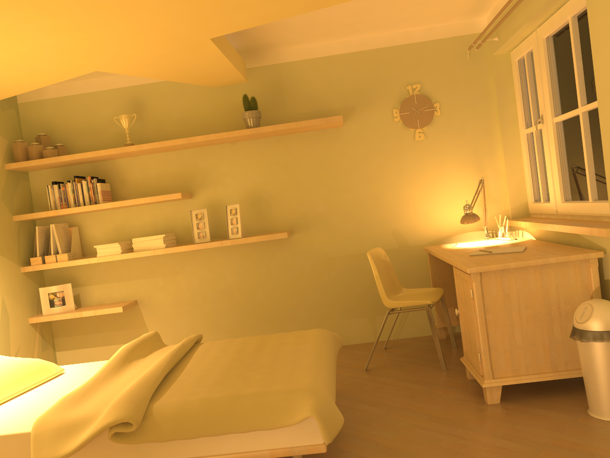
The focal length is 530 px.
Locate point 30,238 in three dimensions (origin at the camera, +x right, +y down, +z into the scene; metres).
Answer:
(-2.21, 0.08, 4.25)

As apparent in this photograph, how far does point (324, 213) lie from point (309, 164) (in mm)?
407

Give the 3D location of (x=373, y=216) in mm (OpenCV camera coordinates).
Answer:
(542, -97, 4198)

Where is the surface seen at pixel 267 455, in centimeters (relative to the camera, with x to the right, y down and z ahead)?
(-15, 89, 209)

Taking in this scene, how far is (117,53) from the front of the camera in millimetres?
3022

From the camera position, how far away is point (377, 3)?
3.46m

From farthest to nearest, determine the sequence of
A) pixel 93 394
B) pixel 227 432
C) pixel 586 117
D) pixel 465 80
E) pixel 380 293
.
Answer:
pixel 465 80 → pixel 380 293 → pixel 586 117 → pixel 93 394 → pixel 227 432

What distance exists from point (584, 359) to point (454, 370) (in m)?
0.99

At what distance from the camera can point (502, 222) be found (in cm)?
414

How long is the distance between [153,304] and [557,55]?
3.44 metres

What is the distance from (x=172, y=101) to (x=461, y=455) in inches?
131

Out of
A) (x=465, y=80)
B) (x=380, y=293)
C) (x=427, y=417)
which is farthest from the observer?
(x=465, y=80)

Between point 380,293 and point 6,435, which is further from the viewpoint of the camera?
point 380,293

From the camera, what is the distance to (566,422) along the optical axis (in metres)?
2.42

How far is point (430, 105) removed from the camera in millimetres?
4114

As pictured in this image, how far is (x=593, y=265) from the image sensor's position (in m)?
2.67

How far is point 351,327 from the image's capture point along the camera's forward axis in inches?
167

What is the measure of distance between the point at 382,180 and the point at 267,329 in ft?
4.94

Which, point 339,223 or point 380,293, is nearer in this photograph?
point 380,293

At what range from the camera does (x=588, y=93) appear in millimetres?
2964

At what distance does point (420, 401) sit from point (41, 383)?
205cm

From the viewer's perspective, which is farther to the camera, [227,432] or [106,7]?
[106,7]

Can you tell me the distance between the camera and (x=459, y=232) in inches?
164
